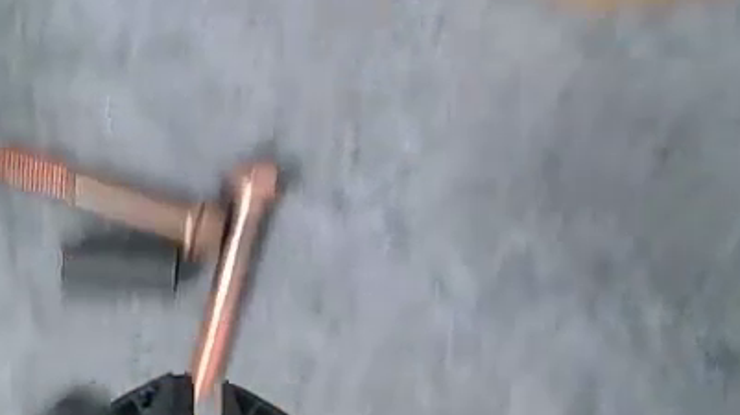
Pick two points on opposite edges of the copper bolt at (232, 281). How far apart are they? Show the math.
True size ≈ 7.3 cm
Edge pixels: (208, 394), (259, 163)
Size in pixels = √((259 − 208)² + (394 − 163)²) = 237 px
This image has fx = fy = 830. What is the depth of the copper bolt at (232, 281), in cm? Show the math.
Distance = focal length × true size ÷ size in pixels = 830 × 7.3 ÷ 237 = 25.6 cm
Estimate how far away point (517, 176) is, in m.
0.26
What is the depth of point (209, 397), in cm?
26.1
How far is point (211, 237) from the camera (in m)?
0.25
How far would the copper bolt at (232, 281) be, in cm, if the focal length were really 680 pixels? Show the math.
Distance = focal length × true size ÷ size in pixels = 680 × 7.3 ÷ 237 = 20.9 cm
